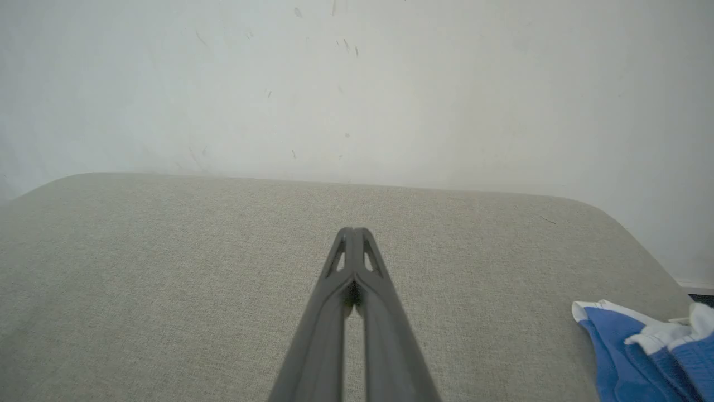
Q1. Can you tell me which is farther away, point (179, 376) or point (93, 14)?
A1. Point (93, 14)

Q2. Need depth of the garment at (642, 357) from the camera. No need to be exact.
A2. 19 cm

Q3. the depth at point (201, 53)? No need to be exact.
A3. 52 cm

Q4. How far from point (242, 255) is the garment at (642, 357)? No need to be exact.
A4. 36 cm

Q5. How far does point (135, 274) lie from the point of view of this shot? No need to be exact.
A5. 29 cm

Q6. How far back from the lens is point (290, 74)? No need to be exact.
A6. 51 cm

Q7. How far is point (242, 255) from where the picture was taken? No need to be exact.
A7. 30 cm

